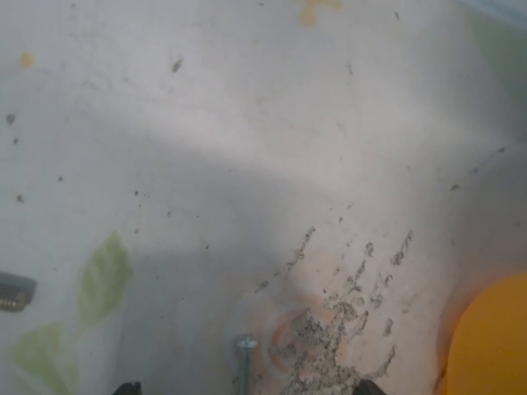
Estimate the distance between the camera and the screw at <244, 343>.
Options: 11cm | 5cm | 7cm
11cm
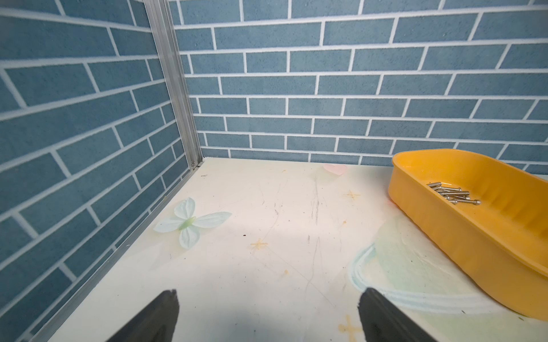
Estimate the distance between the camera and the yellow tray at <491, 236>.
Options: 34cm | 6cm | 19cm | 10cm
19cm
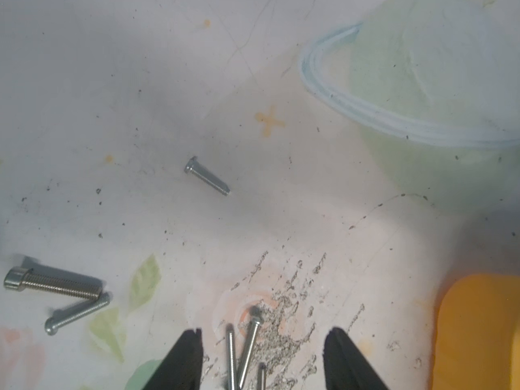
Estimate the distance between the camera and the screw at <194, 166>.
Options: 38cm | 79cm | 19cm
19cm
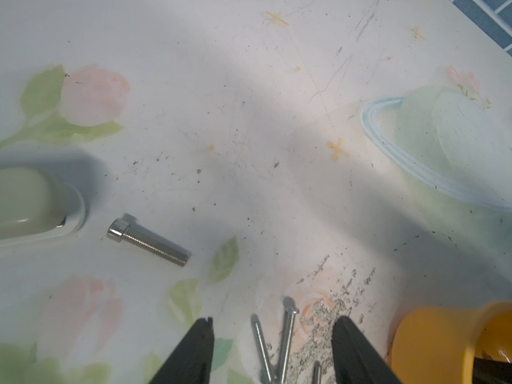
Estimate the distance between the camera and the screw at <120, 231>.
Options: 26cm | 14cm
14cm
